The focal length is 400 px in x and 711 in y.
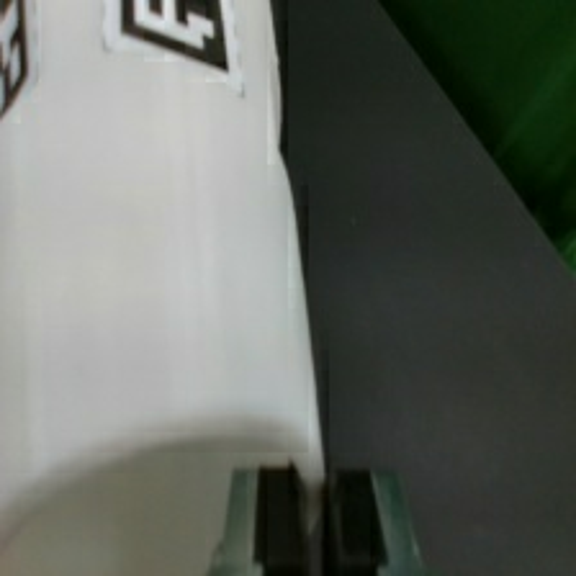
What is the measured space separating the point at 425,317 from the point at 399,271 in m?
0.02

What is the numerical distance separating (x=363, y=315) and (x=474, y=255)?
8.0cm

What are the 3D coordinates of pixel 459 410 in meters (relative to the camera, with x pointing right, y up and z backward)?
(0.094, -0.040, -0.230)

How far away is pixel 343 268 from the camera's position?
0.26 m

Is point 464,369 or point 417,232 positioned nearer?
point 464,369

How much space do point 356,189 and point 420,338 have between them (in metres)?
0.07

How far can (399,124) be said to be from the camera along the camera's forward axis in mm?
304

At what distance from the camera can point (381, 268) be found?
260 millimetres

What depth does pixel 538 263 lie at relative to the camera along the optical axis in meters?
0.27

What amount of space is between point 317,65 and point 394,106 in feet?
0.21

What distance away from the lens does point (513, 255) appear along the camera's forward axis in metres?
0.27

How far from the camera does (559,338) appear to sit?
24.7 centimetres

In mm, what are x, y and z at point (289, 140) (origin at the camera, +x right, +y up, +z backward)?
(-2, 59, -294)

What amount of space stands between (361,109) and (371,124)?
11 mm

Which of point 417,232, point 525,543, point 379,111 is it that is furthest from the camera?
point 379,111

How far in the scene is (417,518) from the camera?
209 millimetres

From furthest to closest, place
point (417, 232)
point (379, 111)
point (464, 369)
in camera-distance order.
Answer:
1. point (379, 111)
2. point (417, 232)
3. point (464, 369)

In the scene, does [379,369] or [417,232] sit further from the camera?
[417,232]

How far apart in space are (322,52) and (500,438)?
205mm

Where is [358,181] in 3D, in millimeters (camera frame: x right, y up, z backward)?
(47, 40, -284)

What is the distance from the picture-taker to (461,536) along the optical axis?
20.7 centimetres

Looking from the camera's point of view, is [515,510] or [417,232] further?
[417,232]

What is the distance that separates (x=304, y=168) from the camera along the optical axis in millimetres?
286
